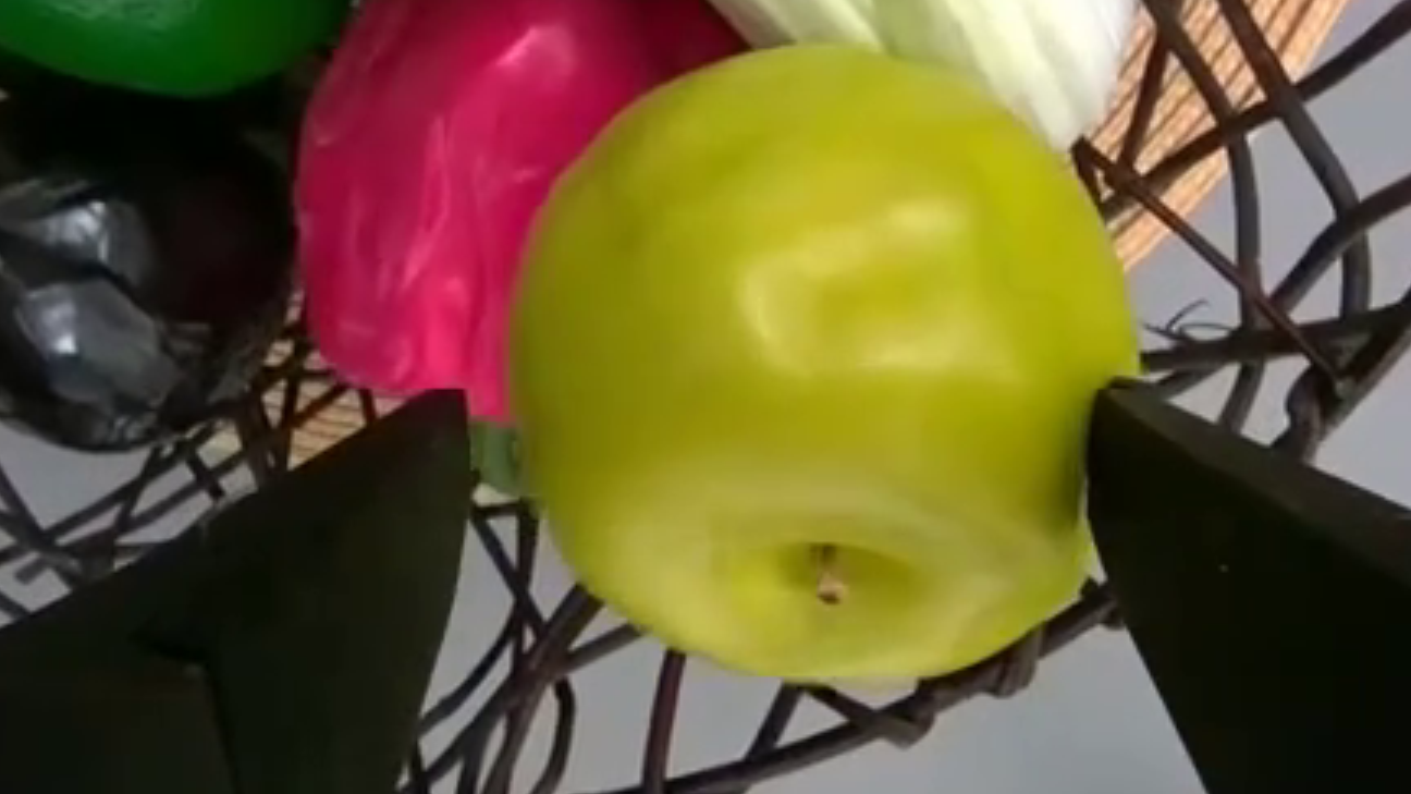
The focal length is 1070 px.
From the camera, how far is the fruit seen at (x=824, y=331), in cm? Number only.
10.0
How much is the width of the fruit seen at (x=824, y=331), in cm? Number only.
6.0
